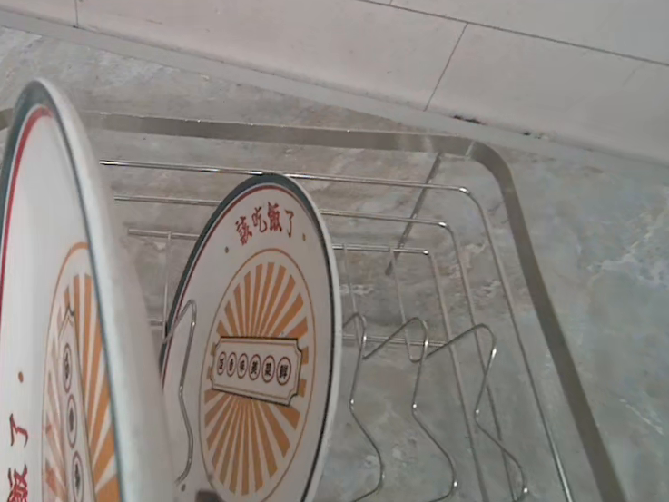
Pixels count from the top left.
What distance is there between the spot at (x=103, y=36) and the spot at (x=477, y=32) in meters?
0.324 m.
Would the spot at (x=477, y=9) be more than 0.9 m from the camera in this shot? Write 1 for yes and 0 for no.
0
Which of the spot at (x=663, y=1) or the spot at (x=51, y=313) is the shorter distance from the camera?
The spot at (x=51, y=313).
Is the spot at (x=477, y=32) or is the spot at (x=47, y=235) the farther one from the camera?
The spot at (x=477, y=32).
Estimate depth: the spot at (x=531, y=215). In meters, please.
0.525 m.
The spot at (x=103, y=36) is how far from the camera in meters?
0.528 m.
